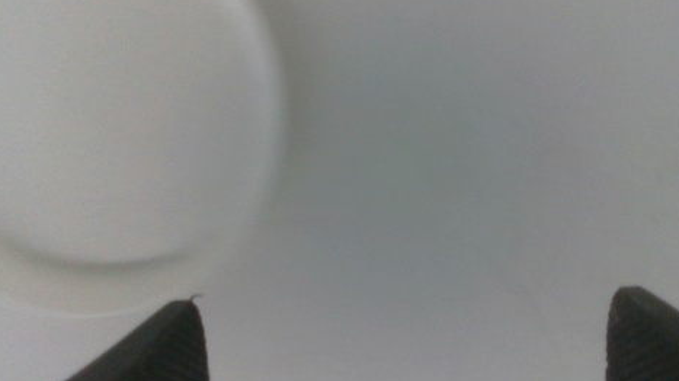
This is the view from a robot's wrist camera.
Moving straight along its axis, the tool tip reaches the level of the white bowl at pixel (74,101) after 185 mm.
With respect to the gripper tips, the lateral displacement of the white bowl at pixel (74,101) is 142 mm left.
